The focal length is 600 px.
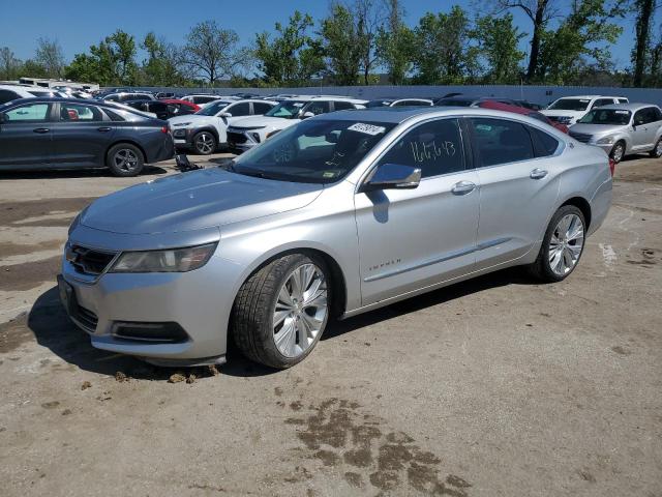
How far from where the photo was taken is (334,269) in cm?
392

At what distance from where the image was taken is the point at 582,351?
4.19 meters

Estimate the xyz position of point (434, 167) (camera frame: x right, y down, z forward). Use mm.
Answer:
(783, -612, 4516)

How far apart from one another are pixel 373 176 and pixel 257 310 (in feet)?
4.06

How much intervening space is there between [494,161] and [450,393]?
2.17 meters

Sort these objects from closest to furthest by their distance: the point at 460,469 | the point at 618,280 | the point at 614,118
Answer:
the point at 460,469 < the point at 618,280 < the point at 614,118

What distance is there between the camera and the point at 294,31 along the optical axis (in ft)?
206

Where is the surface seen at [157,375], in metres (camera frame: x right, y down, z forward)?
(-1.08, 0.79, 3.72)

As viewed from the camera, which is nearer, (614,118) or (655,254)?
(655,254)

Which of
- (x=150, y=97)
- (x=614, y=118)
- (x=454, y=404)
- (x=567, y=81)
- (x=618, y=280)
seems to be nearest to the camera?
(x=454, y=404)

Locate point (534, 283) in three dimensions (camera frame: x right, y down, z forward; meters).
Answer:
(1.91, 0.33, 5.64)

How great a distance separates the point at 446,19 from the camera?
5006 centimetres

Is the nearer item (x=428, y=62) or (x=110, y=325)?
(x=110, y=325)

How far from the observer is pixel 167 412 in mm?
3303

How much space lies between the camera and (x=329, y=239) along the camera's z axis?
3.80 m

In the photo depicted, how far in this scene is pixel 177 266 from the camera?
3.35 meters

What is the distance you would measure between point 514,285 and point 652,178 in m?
9.50

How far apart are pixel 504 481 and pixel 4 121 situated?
11213 mm

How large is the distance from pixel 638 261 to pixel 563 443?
13.5ft

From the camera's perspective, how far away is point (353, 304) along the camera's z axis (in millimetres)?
4055

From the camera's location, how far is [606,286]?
5613 mm

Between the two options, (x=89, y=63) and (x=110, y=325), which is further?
(x=89, y=63)

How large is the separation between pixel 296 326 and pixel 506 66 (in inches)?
1901
